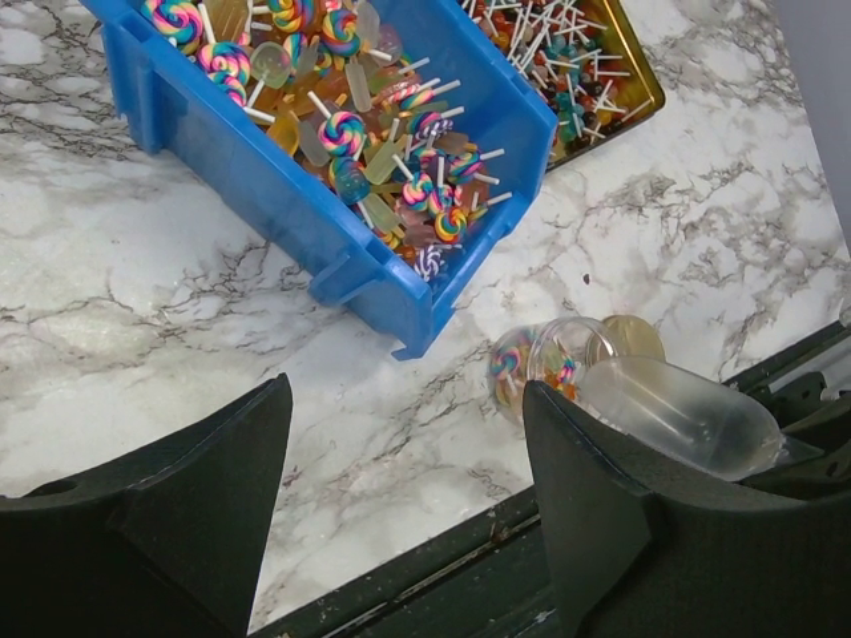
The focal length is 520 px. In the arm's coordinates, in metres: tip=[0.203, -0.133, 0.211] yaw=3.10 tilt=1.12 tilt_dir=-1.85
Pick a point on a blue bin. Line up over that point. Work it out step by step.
Blue bin: pixel (176, 112)
Spot straight below the gripper: (278, 409)
Offset right in the image ≈ -0.072 m
Offset up in the image ≈ 0.144 m
Image right, in the arm's axes = (cos(yaw), sin(yaw)) = (cos(3.10), sin(3.10)) = (-0.999, 0.042)
Image up, in the arm's axes = (-sin(yaw), cos(yaw)) = (-0.042, -0.999)
Move = offset right × image right + offset up × image up = -0.072 × (-0.999, 0.042) + 0.144 × (-0.042, -0.999) = (0.066, -0.147) m
Target = tip + move = (0.203, -0.133) + (0.066, -0.147) = (0.269, -0.280) m
Distance to move = √(0.066² + (-0.147)²) = 0.161 m
Lined up to begin with (within 0.02 m)? 0.161 ≥ 0.02, so no
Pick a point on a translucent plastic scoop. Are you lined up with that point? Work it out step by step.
Translucent plastic scoop: pixel (693, 419)
Spot straight below the gripper: (278, 409)
Offset right in the image ≈ 0.230 m
Offset up in the image ≈ -0.005 m
Image right, in the arm's axes = (cos(yaw), sin(yaw)) = (cos(3.10), sin(3.10)) = (-0.999, 0.042)
Image up, in the arm's axes = (-sin(yaw), cos(yaw)) = (-0.042, -0.999)
Move = offset right × image right + offset up × image up = 0.230 × (-0.999, 0.042) + (-0.005) × (-0.042, -0.999) = (-0.230, 0.015) m
Target = tip + move = (0.203, -0.133) + (-0.230, 0.015) = (-0.027, -0.118) m
Distance to move = √((-0.230)² + 0.015²) = 0.230 m
Lined up (within 0.02 m)? 0.230 ≥ 0.02, so no
